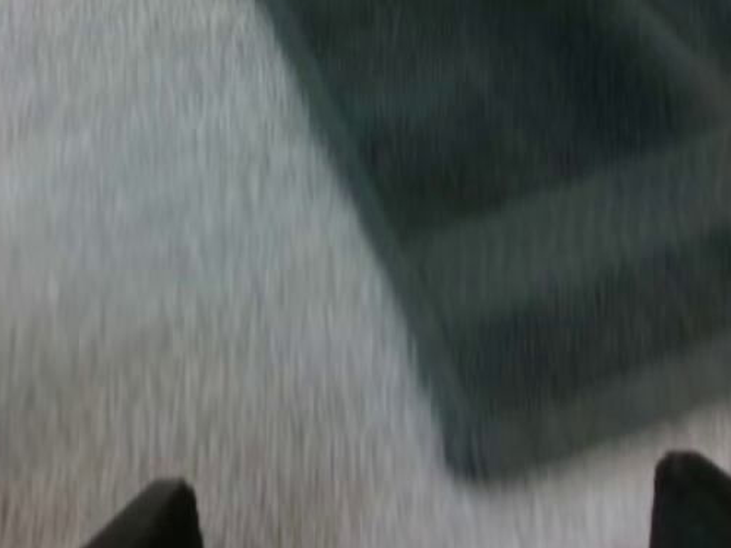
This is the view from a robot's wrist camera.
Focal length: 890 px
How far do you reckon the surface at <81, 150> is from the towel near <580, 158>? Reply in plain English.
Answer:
The 3D distance between the surface at <81, 150> and the towel near <580, 158> comes to 5.5 inches.
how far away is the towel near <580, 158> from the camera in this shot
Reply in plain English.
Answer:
From where the picture was taken, the towel near <580, 158> is about 10.0 inches away.
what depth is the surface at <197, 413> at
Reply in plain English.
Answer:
In this image, the depth of the surface at <197, 413> is roughly 9.0 inches.
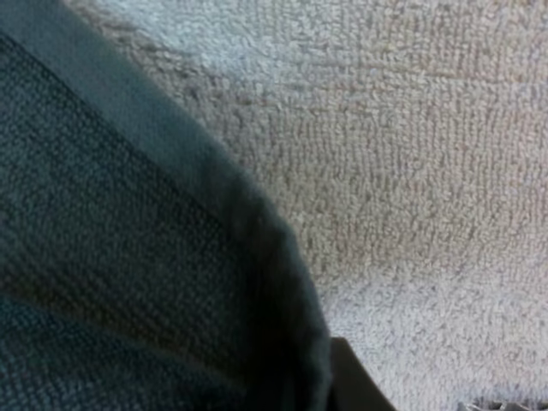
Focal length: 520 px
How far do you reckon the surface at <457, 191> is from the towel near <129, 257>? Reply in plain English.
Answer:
The 3D distance between the surface at <457, 191> and the towel near <129, 257> comes to 3.9 inches.
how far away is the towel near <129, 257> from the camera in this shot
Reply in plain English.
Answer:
From where the picture was taken, the towel near <129, 257> is about 5.3 inches away.
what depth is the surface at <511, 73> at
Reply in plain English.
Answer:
In this image, the depth of the surface at <511, 73> is roughly 5.7 inches.
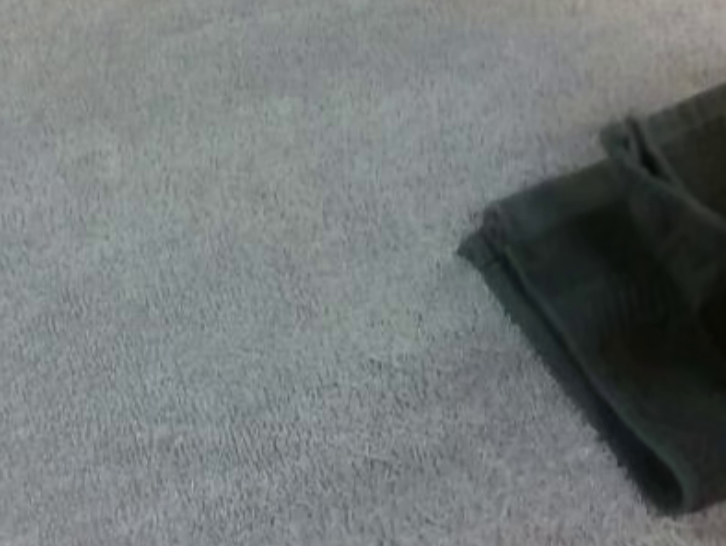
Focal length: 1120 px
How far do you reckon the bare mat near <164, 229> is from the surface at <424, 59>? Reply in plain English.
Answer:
The 3D distance between the bare mat near <164, 229> and the surface at <424, 59> comes to 5.3 inches.
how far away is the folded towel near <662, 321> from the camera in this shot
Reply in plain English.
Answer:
From where the picture was taken, the folded towel near <662, 321> is about 16.2 inches away.
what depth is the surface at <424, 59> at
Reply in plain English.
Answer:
In this image, the depth of the surface at <424, 59> is roughly 18.6 inches.
